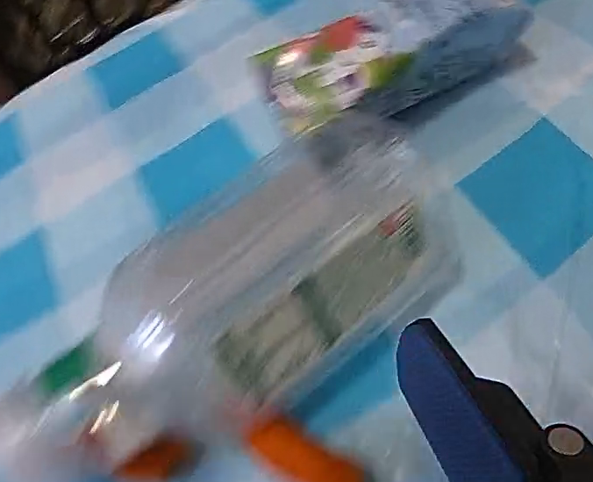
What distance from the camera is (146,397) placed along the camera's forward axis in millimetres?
135

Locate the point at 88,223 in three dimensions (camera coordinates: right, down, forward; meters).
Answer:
(-0.101, -0.008, 0.250)

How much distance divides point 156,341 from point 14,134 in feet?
0.78

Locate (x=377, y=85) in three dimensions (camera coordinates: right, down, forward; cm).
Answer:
(3.2, -5.7, 19.6)

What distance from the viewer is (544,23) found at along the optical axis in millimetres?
246

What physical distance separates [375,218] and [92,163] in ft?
0.60

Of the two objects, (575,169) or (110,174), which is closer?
(575,169)

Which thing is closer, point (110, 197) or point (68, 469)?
point (68, 469)

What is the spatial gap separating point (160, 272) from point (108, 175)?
0.437 ft

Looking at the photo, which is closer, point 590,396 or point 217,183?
point 590,396

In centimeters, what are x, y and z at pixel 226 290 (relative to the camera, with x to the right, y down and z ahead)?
(-1.8, 1.3, 14.0)

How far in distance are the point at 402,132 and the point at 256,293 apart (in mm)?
127

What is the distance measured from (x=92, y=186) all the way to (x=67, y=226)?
0.03 m

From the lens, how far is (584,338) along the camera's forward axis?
0.548ft

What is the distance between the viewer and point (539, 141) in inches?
8.38

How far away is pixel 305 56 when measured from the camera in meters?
0.20

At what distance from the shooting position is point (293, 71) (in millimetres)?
198

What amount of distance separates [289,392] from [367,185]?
0.06 metres

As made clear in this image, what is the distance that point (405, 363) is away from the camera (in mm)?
114

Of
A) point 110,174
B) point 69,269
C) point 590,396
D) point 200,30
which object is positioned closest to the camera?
point 590,396

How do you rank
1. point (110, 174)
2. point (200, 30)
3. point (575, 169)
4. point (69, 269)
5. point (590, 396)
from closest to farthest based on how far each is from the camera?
point (590, 396), point (575, 169), point (69, 269), point (110, 174), point (200, 30)

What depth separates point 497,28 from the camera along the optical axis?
204 mm

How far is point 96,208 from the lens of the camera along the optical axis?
25.5cm
